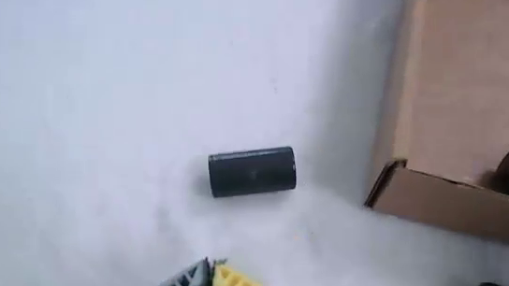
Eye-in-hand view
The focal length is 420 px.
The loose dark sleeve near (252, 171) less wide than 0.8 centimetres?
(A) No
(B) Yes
A
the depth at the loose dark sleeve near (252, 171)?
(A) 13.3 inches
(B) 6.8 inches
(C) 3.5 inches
B
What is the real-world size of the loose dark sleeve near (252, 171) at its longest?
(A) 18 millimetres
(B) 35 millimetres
B
